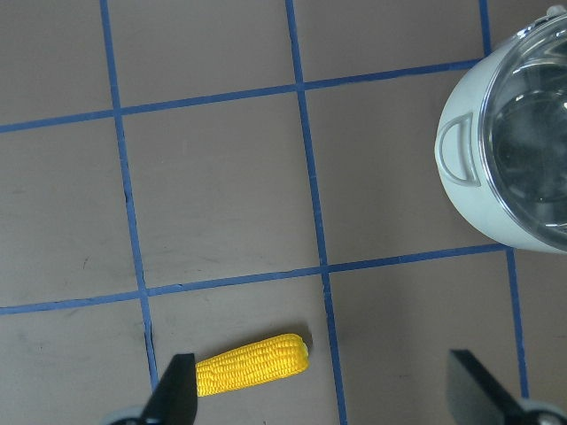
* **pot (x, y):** [469, 196]
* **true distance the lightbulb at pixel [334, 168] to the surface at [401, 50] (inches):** Lightbulb not visible.
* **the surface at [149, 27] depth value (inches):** 21.0
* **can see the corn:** YES.
